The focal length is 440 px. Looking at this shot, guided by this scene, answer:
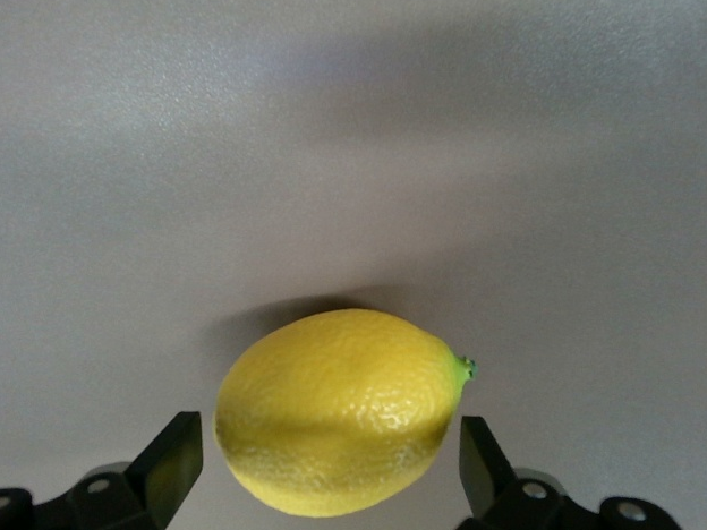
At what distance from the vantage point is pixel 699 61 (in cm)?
13.7

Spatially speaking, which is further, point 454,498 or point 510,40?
point 454,498

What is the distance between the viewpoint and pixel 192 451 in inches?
5.59

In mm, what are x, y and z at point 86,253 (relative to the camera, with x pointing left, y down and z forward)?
(100, -4, 165)

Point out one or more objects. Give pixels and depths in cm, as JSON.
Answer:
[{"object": "lemon", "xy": [339, 408], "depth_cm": 12.2}]

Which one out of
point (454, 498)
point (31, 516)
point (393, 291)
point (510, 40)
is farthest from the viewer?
point (454, 498)

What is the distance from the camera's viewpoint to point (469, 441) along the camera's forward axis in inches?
5.33

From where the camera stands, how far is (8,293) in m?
0.171

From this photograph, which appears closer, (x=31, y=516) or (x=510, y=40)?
(x=31, y=516)

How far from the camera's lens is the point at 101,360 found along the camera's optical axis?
0.182 meters

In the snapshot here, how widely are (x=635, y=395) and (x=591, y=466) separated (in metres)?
0.041

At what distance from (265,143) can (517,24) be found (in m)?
0.088

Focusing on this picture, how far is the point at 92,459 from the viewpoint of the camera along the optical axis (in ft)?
0.662

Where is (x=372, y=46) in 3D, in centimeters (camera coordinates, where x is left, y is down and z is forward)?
(-0.6, -6.8, 13.8)

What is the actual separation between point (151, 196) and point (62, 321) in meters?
0.067

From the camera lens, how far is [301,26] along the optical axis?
0.136 metres

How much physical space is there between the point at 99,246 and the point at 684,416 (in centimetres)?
25.2

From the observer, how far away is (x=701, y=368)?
178 millimetres
